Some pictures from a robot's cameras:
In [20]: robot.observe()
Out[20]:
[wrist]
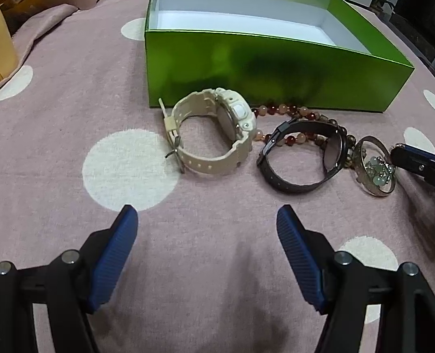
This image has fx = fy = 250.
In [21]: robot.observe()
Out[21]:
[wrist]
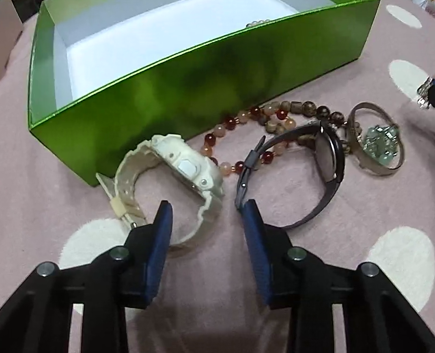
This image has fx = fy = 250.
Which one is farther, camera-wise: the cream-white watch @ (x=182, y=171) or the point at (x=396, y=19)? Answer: The point at (x=396, y=19), it's more distant.
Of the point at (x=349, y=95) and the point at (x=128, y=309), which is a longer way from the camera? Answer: The point at (x=349, y=95) lies farther out.
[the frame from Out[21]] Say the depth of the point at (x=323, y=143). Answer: Estimated at 14.2 centimeters.
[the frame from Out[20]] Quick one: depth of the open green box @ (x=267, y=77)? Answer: The camera is 18.9 centimeters from the open green box @ (x=267, y=77).
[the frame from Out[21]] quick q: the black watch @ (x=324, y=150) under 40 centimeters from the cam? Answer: Yes.
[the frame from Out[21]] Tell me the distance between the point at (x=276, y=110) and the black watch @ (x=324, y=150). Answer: Around 4.7 centimeters.
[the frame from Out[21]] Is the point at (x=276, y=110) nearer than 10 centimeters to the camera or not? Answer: No.
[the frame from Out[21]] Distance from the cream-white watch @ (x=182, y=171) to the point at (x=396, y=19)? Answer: ~39.3 centimeters
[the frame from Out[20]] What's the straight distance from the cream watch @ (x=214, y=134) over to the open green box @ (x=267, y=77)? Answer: Around 6.4 centimeters, point to point.
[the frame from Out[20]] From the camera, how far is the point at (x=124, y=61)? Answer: The depth is 22.9 centimeters.
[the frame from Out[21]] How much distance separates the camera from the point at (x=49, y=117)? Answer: 9.6 centimeters.
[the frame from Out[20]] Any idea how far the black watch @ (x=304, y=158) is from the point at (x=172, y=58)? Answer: It's about 13.1 centimeters.
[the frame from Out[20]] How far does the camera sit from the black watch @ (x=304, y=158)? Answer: About 19.9 centimeters.
